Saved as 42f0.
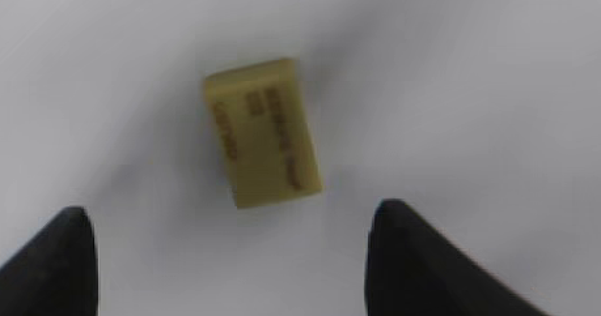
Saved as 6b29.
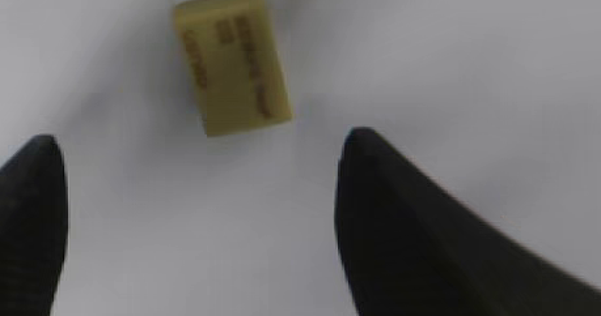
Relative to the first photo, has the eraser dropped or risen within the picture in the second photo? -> Risen
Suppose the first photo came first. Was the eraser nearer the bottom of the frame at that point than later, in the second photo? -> Yes
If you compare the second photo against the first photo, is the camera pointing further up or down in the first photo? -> Up
